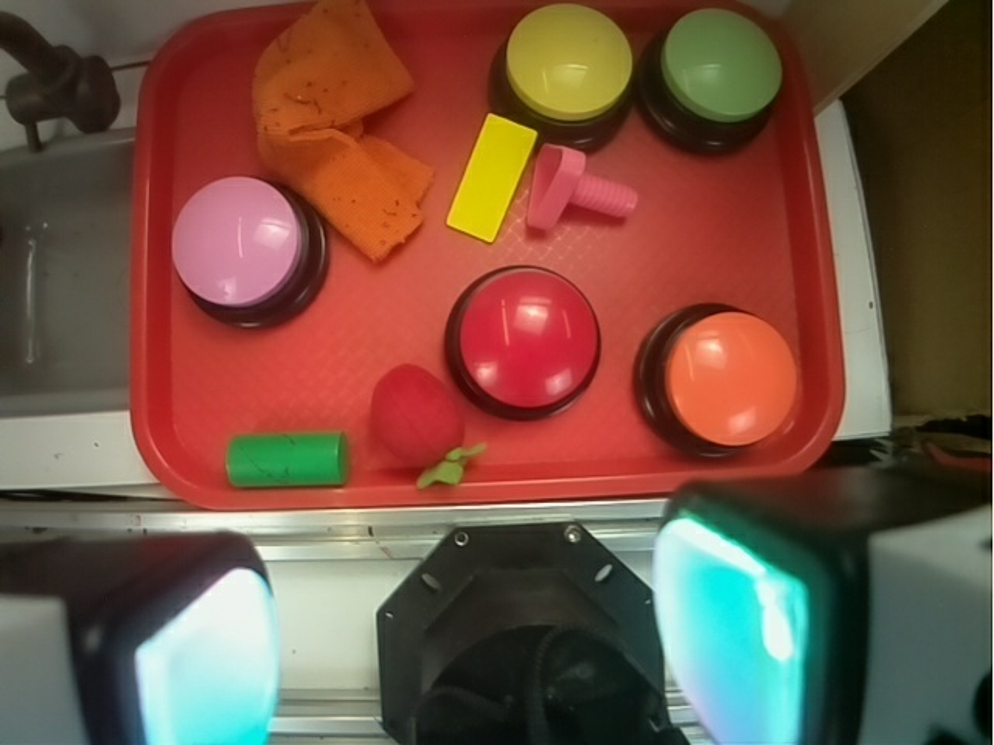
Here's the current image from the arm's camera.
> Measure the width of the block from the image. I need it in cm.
2.8 cm
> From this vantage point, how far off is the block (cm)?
27.0 cm
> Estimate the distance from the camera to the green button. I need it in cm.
28.1 cm
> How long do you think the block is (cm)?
6.6 cm
